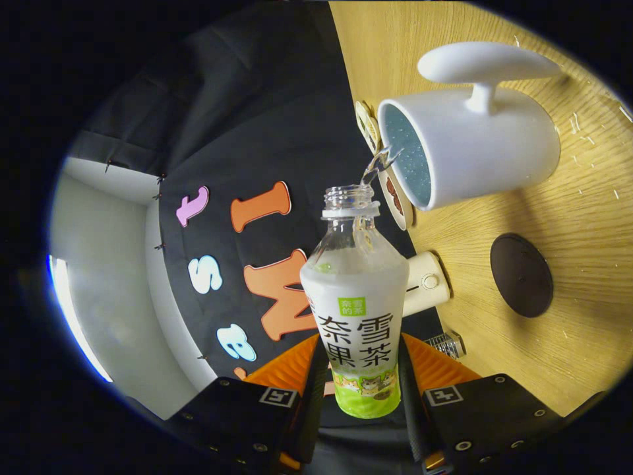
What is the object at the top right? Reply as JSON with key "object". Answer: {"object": "white mug"}
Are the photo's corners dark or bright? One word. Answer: Dark
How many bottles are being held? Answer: One bottle is being held.
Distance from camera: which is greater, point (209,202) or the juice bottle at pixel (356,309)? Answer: Point (209,202)
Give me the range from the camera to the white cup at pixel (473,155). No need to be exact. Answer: 8 cm
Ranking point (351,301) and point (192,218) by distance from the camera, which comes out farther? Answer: Point (192,218)
